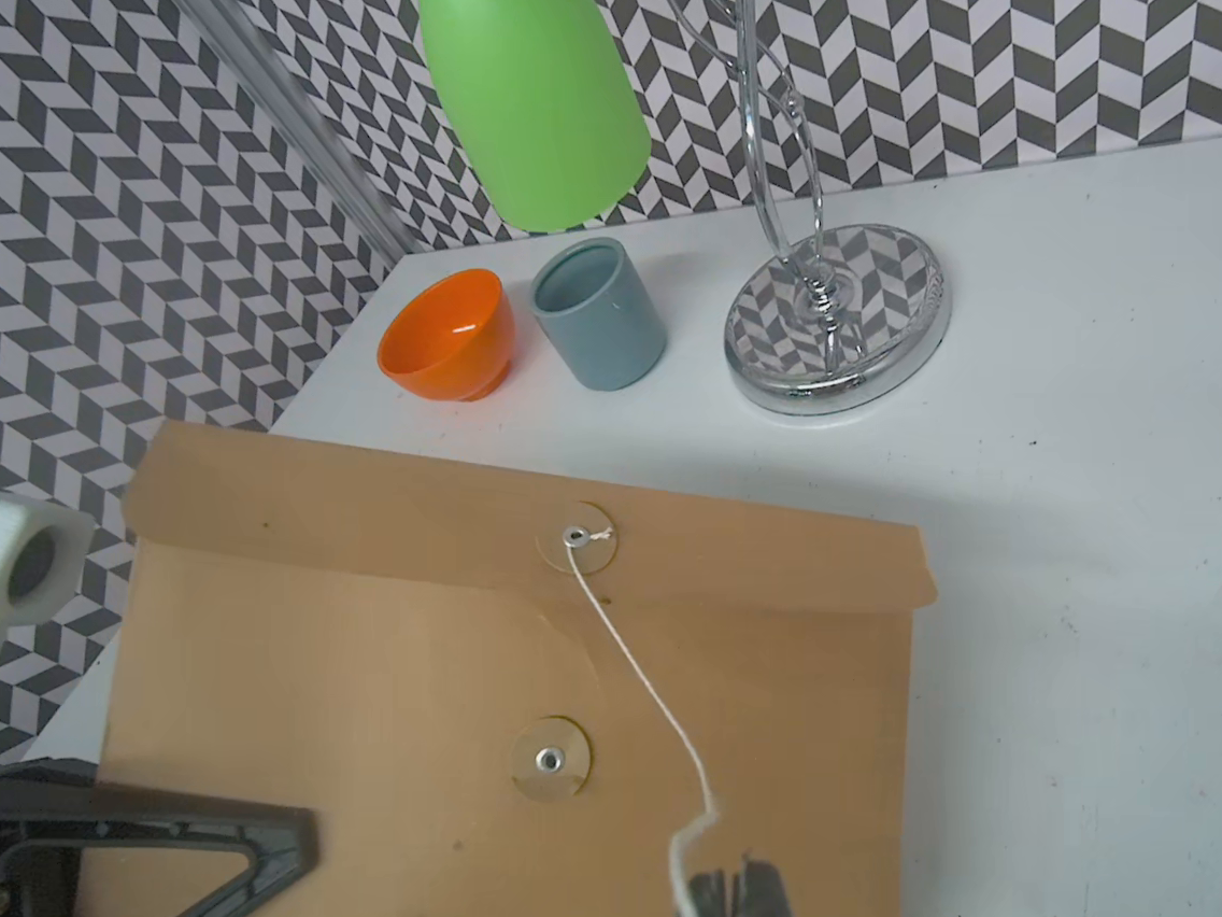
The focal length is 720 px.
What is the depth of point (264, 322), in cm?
73.1
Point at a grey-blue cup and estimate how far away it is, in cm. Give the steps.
Location: (572, 312)
Edges: (561, 252), (634, 381)
Size in the image = sqrt((634 - 561)^2 + (381 - 252)^2) = 148 px
Actual size: about 9.9 cm
Distance from the camera = focal length * actual size / size in the image = 720 * 9.9 / 148 = 48.2 cm
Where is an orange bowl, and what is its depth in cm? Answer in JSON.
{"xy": [451, 357], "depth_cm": 53.2}
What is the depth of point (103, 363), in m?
0.610
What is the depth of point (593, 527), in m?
0.224
